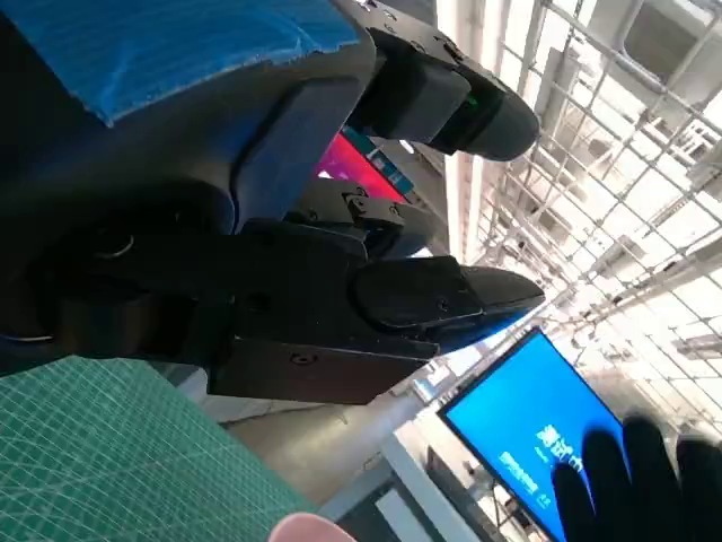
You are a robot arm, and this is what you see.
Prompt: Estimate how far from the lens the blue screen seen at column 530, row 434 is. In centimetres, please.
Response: ~109.1cm.

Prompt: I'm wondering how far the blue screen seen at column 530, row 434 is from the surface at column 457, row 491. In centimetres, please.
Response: ~23.3cm.

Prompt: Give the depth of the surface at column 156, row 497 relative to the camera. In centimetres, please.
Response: ~32.3cm.

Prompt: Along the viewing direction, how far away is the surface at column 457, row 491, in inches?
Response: ~43.4in.

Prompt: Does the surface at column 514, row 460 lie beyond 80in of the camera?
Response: No.

